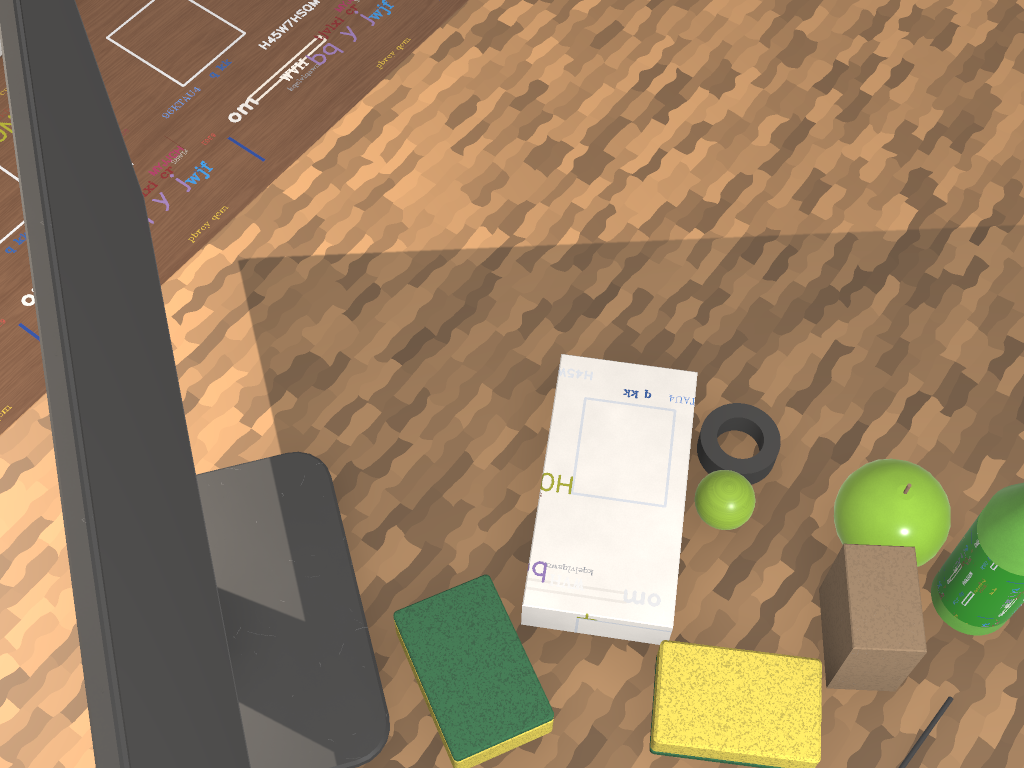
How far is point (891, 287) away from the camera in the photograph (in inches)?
40.37

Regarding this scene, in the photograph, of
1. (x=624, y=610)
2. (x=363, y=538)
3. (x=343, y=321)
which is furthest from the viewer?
(x=343, y=321)

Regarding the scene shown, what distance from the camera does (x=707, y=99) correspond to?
3.662 ft

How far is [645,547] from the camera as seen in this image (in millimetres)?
880

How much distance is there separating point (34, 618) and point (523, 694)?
321 millimetres

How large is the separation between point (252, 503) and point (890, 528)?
413 mm

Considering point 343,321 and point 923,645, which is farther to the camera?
point 343,321

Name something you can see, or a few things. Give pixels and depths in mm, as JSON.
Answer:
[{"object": "sponge", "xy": [473, 672], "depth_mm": 839}, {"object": "box", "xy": [871, 617], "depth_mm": 815}]

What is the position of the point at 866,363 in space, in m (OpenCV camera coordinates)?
(0.255, -0.015, 0.992)

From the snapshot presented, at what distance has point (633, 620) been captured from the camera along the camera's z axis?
2.805 feet

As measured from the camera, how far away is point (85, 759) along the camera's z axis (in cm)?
84.1

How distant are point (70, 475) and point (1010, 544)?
0.55m

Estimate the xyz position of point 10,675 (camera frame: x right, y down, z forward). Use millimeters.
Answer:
(-315, 183, 867)

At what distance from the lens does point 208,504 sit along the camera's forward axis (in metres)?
0.92

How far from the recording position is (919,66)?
44.78 inches

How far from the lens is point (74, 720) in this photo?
2.800 ft

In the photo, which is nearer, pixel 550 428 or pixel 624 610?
pixel 624 610

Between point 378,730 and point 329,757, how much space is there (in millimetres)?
33
